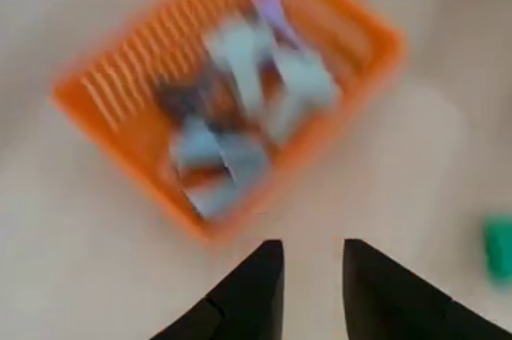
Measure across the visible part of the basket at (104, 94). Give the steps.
Physical size ≈ 11.4 cm
Edge pixels: (162, 1), (311, 159)
Apparent size = √((311 − 162)² + (159 − 1)²) = 217 px
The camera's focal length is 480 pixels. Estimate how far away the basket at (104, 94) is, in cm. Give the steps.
Distance = focal length × physical size / apparent size = 480 × 11.4 / 217 = 25.2 cm
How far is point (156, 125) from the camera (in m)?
0.29
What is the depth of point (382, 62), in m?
0.27
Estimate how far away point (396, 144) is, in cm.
29.9
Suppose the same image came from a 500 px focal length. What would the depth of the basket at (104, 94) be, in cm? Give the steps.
Distance = focal length × physical size / apparent size = 500 × 11.4 / 217 = 26.3 cm
